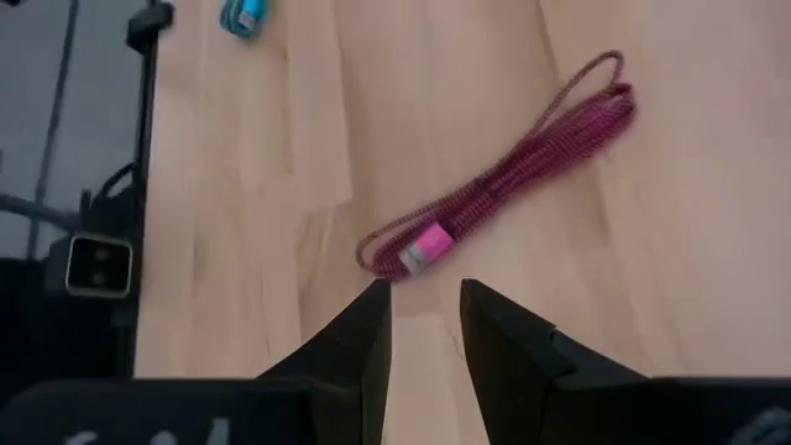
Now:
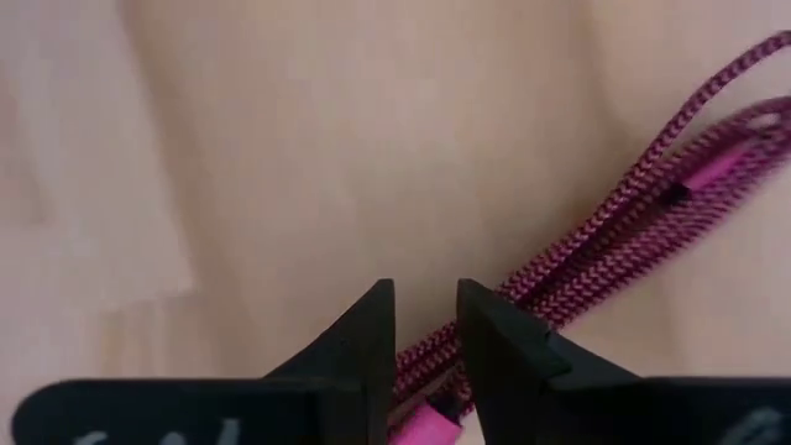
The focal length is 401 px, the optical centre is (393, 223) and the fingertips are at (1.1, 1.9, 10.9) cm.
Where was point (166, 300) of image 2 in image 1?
[336, 206]
